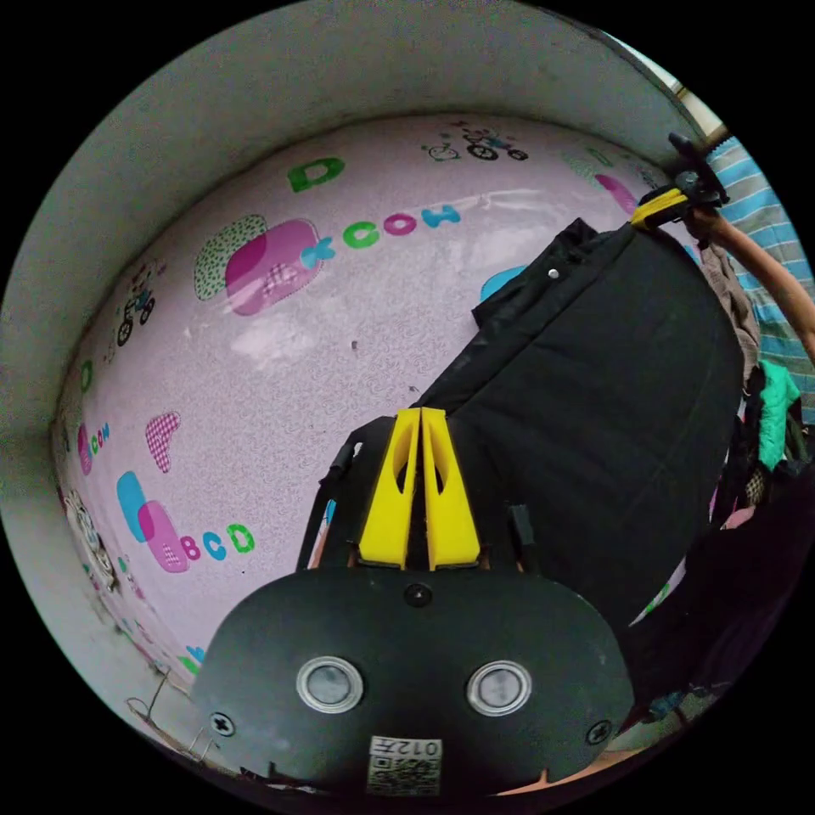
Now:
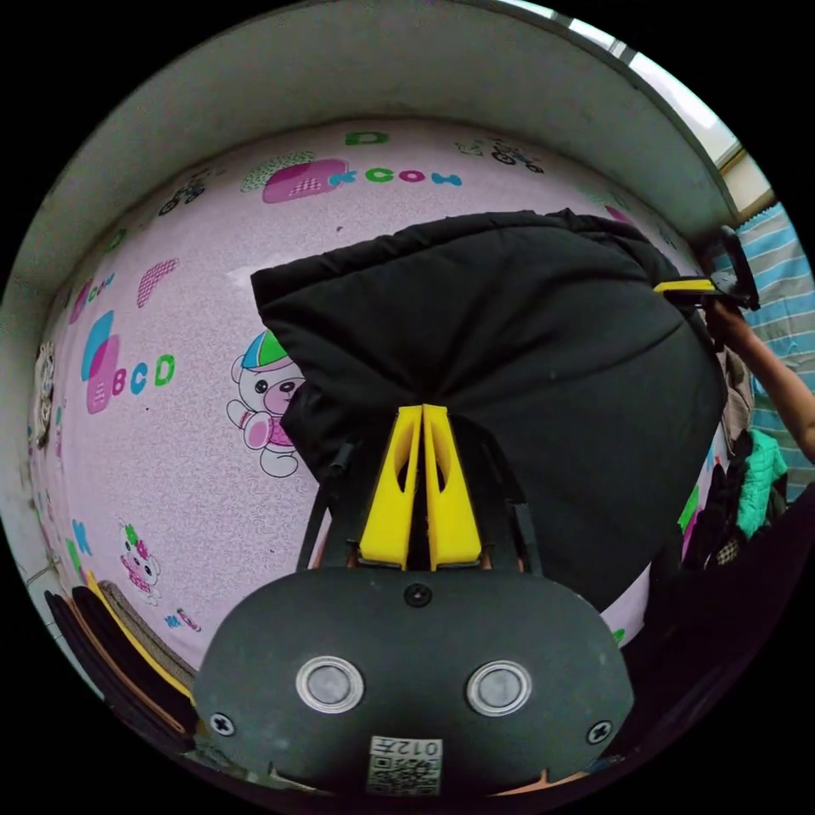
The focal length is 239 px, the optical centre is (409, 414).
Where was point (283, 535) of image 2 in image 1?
hidden
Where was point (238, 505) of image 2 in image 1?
hidden
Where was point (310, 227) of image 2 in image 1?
[316, 348]
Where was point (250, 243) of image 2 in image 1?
[255, 385]
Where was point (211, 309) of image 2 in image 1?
[259, 476]
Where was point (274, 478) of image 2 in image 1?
hidden
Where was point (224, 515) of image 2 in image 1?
hidden
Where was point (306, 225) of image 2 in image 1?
[311, 346]
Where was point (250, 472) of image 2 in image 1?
hidden
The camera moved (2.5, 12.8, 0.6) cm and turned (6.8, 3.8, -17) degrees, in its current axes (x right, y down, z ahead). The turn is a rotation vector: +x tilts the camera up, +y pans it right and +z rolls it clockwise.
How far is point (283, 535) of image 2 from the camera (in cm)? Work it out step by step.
Same point in image 1: hidden, so can't triangulate
Depth ~ 14.8 cm
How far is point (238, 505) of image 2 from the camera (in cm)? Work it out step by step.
Same point in image 1: hidden, so can't triangulate
Depth ~ 14.7 cm
